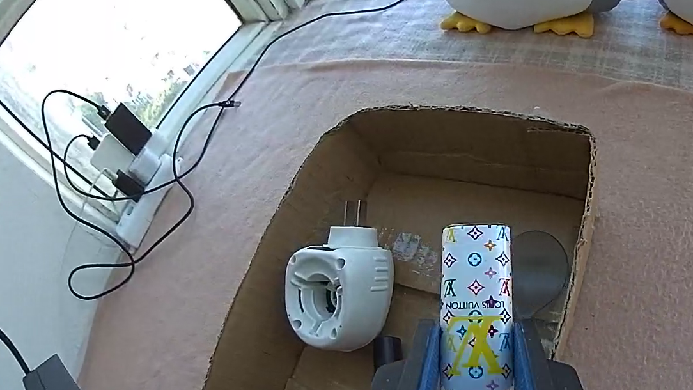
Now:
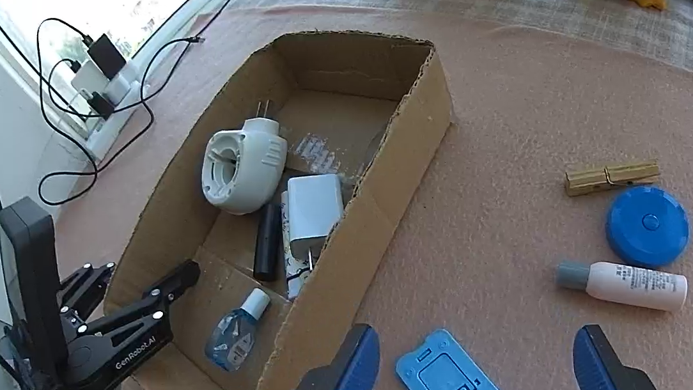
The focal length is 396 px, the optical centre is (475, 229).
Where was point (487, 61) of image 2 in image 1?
[612, 129]
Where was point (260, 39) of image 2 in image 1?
[311, 103]
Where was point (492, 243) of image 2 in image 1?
[669, 365]
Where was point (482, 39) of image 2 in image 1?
[597, 100]
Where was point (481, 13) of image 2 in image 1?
[582, 65]
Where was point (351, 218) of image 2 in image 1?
out of view
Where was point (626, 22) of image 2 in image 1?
out of view
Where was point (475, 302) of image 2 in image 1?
out of view
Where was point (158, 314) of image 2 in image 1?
out of view
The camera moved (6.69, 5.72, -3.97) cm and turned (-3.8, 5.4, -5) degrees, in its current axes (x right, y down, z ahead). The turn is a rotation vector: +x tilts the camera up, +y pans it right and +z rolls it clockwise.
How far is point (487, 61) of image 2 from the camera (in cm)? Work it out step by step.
Same point in image 1: (612, 129)
Lens distortion: too large to triangulate
Depth ≈ 29.8 cm
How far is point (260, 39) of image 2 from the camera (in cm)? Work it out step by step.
Same point in image 1: (311, 103)
Lens distortion: too large to triangulate
Depth ≈ 37.7 cm
